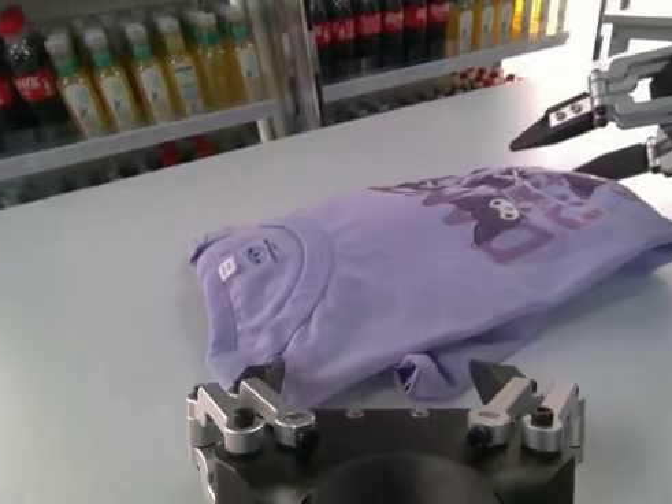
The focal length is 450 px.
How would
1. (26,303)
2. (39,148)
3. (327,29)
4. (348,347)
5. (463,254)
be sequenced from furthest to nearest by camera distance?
(327,29)
(39,148)
(26,303)
(463,254)
(348,347)

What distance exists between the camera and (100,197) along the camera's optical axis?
511 mm

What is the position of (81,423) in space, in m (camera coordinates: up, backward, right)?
(-0.096, -0.255, -0.143)

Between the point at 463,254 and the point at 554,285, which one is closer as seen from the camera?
the point at 554,285

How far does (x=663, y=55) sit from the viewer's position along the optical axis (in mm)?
253

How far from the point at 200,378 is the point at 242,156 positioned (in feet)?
1.171

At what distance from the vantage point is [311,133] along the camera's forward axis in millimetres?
610

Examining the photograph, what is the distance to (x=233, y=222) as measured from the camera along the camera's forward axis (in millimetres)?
432

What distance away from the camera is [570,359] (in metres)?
0.252

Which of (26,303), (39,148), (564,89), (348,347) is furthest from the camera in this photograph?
(39,148)

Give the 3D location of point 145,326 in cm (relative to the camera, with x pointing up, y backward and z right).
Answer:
(-5.2, -32.0, -13.3)

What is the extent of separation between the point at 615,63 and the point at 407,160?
0.859 feet

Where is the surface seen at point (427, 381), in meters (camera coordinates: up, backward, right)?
(-0.067, -0.232, 0.048)

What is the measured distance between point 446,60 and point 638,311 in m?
1.124

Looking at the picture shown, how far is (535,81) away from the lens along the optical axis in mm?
726

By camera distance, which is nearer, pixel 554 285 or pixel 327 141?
pixel 554 285

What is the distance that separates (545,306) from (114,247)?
1.195 ft

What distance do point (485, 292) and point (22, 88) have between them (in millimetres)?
1013

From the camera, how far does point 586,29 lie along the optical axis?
4.595 ft

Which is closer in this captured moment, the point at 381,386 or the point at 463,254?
the point at 381,386

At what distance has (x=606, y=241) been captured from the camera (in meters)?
0.265

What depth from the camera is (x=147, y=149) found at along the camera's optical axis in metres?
1.215

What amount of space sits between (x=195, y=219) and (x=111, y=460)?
253mm
